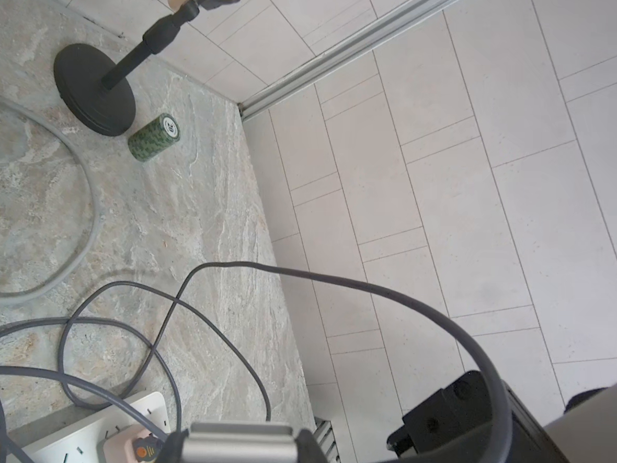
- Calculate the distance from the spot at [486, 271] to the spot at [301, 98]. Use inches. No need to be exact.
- 20 inches
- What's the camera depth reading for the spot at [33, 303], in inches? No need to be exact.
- 11 inches
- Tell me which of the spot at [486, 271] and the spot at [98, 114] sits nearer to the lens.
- the spot at [98, 114]
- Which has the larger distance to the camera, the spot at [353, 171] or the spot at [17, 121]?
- the spot at [353, 171]
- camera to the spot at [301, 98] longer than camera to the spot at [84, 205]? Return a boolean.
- true
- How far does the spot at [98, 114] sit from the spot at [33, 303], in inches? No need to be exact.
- 9 inches
